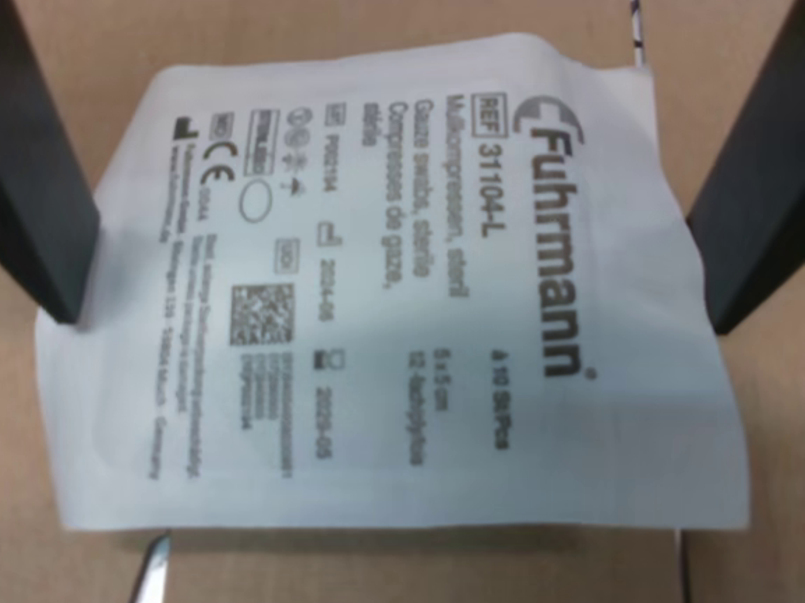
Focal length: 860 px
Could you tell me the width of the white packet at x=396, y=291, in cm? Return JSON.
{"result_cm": 8.1}
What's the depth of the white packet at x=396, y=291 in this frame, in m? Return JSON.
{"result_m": 0.111}
